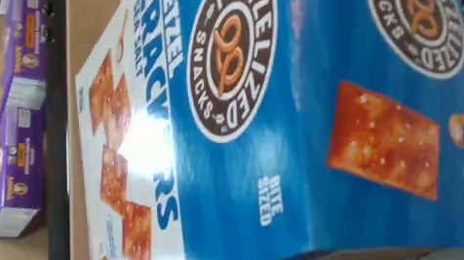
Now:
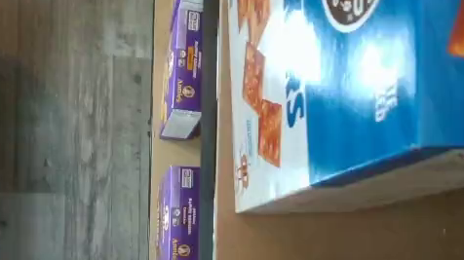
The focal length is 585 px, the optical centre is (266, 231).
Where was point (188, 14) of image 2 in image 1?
[18, 111]
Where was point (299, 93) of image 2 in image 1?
[171, 197]
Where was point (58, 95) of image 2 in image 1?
out of view
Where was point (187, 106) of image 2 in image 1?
[19, 203]
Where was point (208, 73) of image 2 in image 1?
[53, 172]
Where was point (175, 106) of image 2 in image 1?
[6, 204]
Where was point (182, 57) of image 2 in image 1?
[12, 154]
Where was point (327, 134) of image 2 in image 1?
[206, 237]
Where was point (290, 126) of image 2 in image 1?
[163, 228]
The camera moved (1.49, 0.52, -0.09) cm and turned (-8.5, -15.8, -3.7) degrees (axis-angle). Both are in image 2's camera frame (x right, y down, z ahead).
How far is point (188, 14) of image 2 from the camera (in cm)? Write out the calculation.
In image 1: (18, 111)
Lens distortion: small
Without the rotation = (18, 111) rotated by (8.5, 15.8, 3.7) degrees = (197, 19)
Shift in x = 197 − 188 = 9 px, too small to triangulate
Estimated depth ≈ 80.6 cm
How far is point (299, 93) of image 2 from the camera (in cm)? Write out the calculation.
In image 1: (171, 197)
Lens distortion: small
Without the rotation = (171, 197) rotated by (8.5, 15.8, 3.7) degrees = (339, 108)
Shift in x = 339 − 299 = 40 px
Pixels from centre = 339 − 266 = 73 px
Depth = (focal length × move right − pixels from centre × move ahead) ÷ shift = (585 × 1.49 − 73 × (-0.09)) ÷ 40 = (871.65 − (-6.57)) ÷ 40 = 878.22 ÷ 40 = 22.0 cm
